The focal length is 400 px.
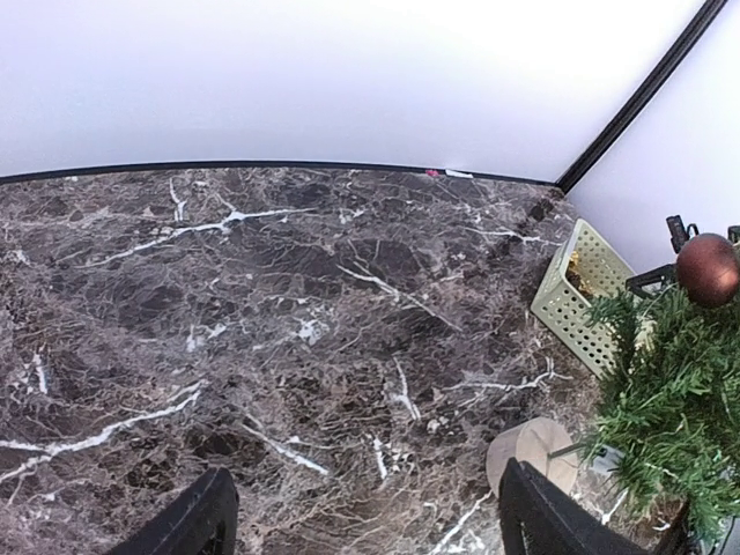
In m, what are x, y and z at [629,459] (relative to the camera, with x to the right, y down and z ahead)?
(0.165, 0.110, 0.187)

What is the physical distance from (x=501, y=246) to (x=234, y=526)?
1.924ft

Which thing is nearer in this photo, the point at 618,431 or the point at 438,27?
the point at 618,431

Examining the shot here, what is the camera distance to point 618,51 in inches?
21.83

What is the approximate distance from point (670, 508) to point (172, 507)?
0.716 meters

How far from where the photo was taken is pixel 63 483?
0.224 m

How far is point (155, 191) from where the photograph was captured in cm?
41.8

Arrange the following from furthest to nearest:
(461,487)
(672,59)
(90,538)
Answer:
(672,59), (461,487), (90,538)

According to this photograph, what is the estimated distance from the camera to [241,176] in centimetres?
48.1

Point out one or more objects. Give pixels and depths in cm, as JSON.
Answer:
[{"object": "tree", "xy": [667, 399], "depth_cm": 18.3}]

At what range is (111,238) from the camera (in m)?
0.362

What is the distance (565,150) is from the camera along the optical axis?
2.606 ft

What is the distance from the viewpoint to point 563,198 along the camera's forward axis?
822 millimetres

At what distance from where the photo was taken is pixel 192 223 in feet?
1.355

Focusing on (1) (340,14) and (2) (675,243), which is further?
(2) (675,243)

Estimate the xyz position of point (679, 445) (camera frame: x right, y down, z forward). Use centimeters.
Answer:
(18.6, 9.7, 16.5)

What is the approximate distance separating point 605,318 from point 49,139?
0.607 meters

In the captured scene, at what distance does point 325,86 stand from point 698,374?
1.624 feet
